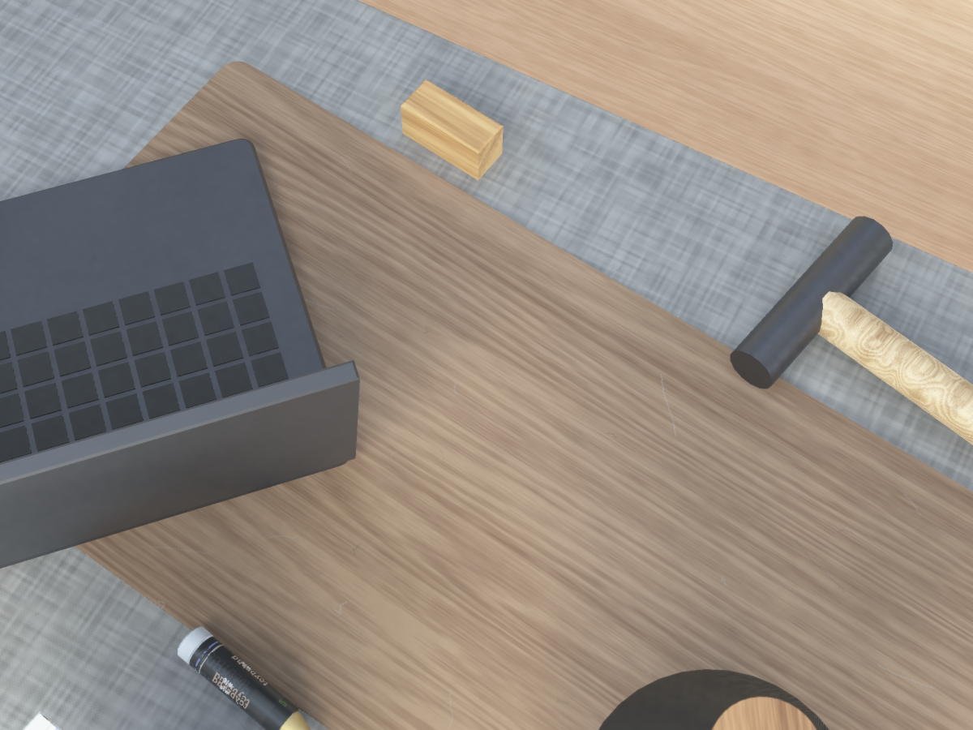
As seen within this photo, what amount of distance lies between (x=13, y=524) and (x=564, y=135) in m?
0.388

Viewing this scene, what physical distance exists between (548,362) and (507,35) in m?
0.674

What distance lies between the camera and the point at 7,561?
2.346 feet

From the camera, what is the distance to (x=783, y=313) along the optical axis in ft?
2.523

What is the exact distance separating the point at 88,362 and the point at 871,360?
40.4cm

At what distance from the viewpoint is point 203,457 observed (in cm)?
62.0

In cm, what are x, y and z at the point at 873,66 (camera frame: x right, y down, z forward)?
(30.8, -23.8, 117.8)

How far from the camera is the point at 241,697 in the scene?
0.684m

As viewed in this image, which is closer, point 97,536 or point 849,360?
point 97,536

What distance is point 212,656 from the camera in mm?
691

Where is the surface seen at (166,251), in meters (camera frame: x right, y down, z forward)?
(-0.172, -0.061, 0.796)

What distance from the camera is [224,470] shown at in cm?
66.2

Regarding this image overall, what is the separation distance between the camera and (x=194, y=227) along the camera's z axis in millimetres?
804

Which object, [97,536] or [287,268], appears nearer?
[97,536]

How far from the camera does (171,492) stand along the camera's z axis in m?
0.675

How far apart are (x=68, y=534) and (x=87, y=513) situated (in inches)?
1.63

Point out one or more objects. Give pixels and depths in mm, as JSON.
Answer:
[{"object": "hammer", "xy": [852, 331], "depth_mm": 767}]

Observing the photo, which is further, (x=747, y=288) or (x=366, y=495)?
(x=747, y=288)
